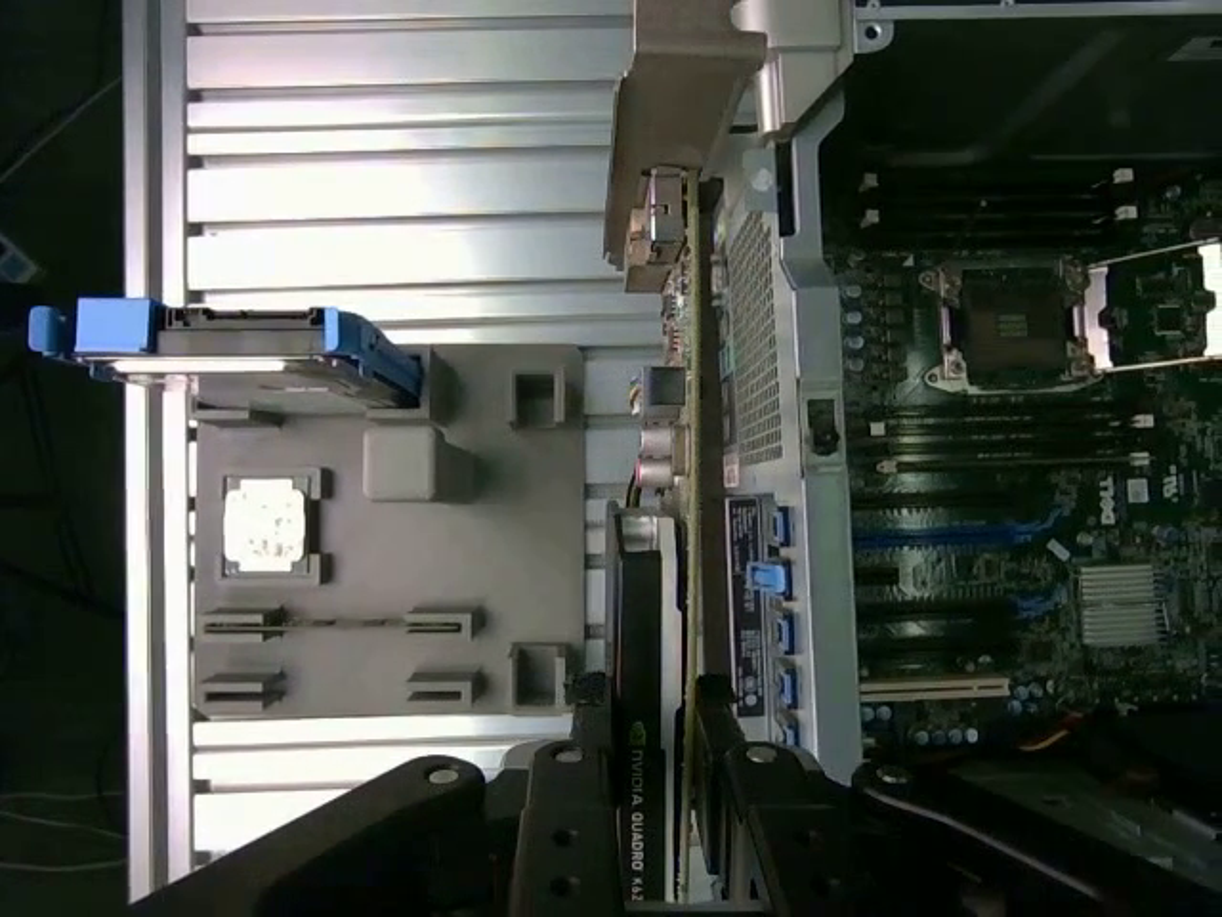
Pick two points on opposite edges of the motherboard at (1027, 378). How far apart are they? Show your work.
True size ≈ 31.3 cm
Opposite edges: (1024, 174), (1035, 745)
Size in pixels = √((1035 - 1024)² + (745 - 174)²) = 571 px
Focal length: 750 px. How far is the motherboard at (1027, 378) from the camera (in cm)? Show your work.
Depth = focal length · true size / size in pixels = 750 · 31.3 / 571 = 41.1 cm
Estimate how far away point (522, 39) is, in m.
0.44
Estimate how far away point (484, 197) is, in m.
0.44
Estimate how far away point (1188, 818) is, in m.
0.32
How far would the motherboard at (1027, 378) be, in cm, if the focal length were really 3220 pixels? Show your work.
Depth = focal length · true size / size in pixels = 3220 · 31.3 / 571 = 176.5 cm
